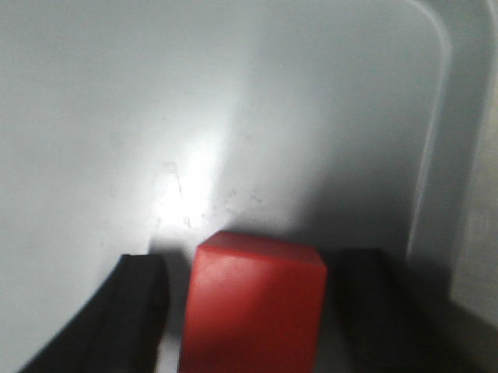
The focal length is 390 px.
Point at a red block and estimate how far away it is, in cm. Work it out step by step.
Location: (254, 301)
Edges: (187, 300), (319, 319)
Apparent size = √((319 − 187)² + (319 − 300)²) = 133 px
True size ≈ 3.4 cm
Depth = focal length × true size ÷ apparent size = 390 × 3.4 ÷ 133 = 10.0 cm
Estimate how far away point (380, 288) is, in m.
0.094
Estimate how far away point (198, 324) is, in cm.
10.2
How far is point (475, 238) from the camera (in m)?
0.144
